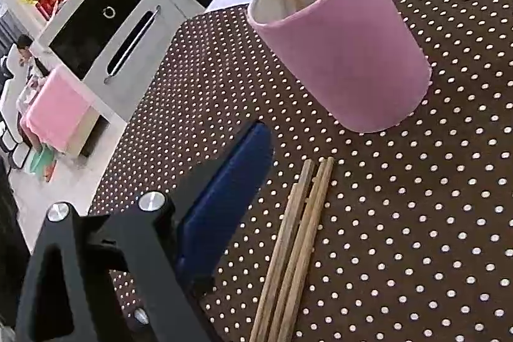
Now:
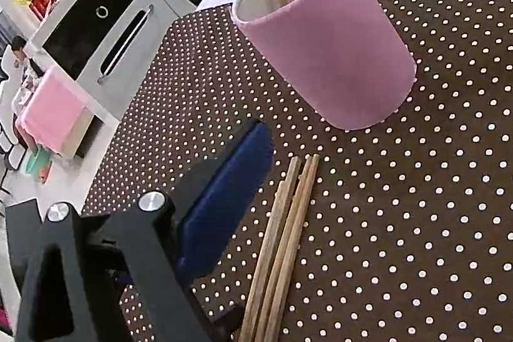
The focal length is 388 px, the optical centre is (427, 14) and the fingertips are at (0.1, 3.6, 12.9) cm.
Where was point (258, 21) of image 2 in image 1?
[277, 23]
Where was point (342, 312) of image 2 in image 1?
[358, 315]
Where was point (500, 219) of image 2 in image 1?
out of view
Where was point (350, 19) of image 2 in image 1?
[367, 22]
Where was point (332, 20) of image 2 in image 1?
[349, 23]
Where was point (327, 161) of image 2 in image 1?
[342, 164]
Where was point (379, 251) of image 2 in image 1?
[395, 254]
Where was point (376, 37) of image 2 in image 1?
[391, 40]
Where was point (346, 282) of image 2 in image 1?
[361, 285]
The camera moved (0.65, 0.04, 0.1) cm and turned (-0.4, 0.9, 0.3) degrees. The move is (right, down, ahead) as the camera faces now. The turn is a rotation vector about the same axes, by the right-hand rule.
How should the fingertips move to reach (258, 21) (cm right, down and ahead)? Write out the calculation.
Same point in image 1: (277, 23)
Lens distortion: too large to triangulate
Depth ~ 19.1 cm
Right of the camera ~ -8.9 cm
Down from the camera ~ 0.4 cm
From the fingertips = (right, down, depth) - fingertips = (-8.9, 0.4, 19.1) - (0.1, 3.6, 12.9) = (-9.0, -3.2, 6.2) cm
Is that point where the fingertips would close? no
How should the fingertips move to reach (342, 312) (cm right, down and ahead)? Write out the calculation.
Same point in image 1: (358, 315)
Lens distortion: too large to triangulate
Depth ~ 15.7 cm
Right of the camera ~ -4.5 cm
Down from the camera ~ 15.8 cm
From the fingertips = (right, down, depth) - fingertips = (-4.5, 15.8, 15.7) - (0.1, 3.6, 12.9) = (-4.6, 12.2, 2.8) cm
Is that point where the fingertips would close? no
